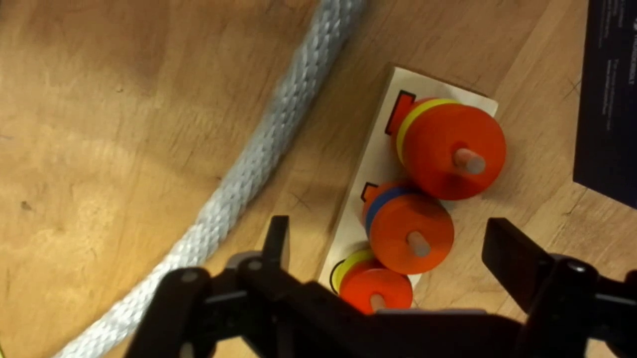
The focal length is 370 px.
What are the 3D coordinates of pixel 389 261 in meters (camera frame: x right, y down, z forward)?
(0.031, 0.037, 0.165)

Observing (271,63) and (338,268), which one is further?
(338,268)

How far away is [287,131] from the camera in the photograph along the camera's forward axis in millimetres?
174

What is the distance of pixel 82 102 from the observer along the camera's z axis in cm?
18.0

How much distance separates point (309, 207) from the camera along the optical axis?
0.659 ft

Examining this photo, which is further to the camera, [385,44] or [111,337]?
[111,337]

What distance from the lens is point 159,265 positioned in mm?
198

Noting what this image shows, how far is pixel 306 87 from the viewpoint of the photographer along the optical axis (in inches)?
6.56

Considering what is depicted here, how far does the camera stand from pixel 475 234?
0.209 metres

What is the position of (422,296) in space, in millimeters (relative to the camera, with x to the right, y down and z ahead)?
(62, 70, 221)

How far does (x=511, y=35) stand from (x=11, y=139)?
0.830ft

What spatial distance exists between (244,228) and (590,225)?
0.197 meters

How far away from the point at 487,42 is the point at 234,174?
139mm

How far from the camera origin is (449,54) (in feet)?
0.583

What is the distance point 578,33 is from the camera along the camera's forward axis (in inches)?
6.93

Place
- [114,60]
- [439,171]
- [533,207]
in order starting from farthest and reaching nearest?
1. [533,207]
2. [114,60]
3. [439,171]

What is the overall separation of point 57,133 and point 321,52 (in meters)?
0.138
